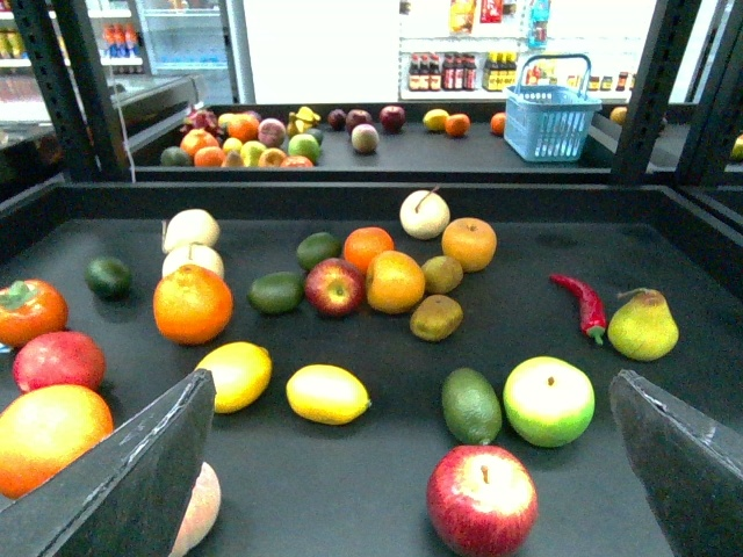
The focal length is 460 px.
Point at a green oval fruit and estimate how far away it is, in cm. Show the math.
Position in the image: (470, 404)
Edges: (441, 406), (500, 406)
Size in pixels = 500 - 441 = 59 px
Actual size ~ 5.8 cm
Depth = focal length * actual size / size in pixels = 460 * 5.8 / 59 = 45.2 cm
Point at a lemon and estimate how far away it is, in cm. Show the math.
Position in the image: (327, 393)
Edges: (286, 395), (368, 395)
Size in pixels = 368 - 286 = 82 px
Actual size ~ 8.6 cm
Depth = focal length * actual size / size in pixels = 460 * 8.6 / 82 = 48.2 cm
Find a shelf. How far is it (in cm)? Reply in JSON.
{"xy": [523, 306], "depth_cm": 68.6}
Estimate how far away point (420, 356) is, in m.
0.589
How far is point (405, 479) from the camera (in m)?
0.430
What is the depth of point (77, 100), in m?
0.942
